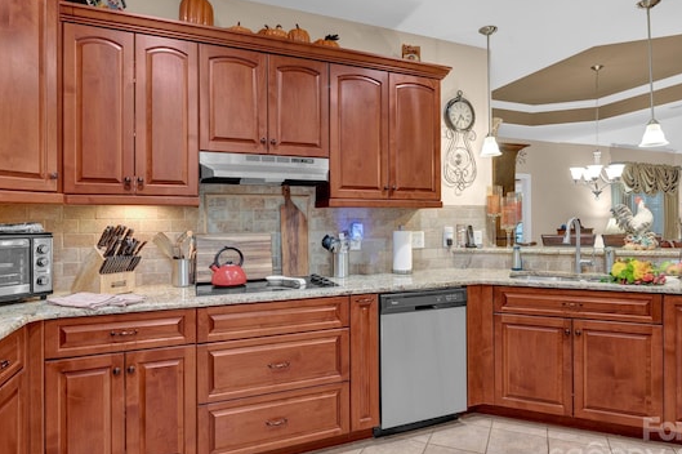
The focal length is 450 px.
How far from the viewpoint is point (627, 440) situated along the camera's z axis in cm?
255

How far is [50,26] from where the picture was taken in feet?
7.18

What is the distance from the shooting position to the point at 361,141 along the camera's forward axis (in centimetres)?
294

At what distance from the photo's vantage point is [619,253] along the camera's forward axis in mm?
3042

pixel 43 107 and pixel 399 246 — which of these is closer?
pixel 43 107

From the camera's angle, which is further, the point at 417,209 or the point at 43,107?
the point at 417,209

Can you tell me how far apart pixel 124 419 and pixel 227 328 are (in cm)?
59

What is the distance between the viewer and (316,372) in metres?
2.49

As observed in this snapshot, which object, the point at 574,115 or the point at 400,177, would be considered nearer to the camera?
the point at 400,177

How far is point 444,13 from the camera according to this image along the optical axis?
3.15 metres

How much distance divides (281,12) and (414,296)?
2137 mm

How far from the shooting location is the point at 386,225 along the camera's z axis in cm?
338

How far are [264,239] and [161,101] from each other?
3.29 ft

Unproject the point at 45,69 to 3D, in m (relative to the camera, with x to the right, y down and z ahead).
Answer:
(-1.38, -0.74, 2.16)

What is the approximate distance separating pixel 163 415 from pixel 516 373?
2.06 meters

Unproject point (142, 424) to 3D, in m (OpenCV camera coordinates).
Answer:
(-0.93, 0.93, 2.17)

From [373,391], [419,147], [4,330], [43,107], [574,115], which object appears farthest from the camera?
[574,115]

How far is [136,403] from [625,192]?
9.83 meters

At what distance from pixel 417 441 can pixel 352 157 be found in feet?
5.82

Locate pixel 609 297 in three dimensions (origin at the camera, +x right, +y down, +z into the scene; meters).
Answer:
(1.58, 0.41, 2.57)

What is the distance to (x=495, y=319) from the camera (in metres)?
2.86

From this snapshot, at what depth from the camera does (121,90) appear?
93.7 inches

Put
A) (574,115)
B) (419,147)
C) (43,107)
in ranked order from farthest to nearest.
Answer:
1. (574,115)
2. (419,147)
3. (43,107)
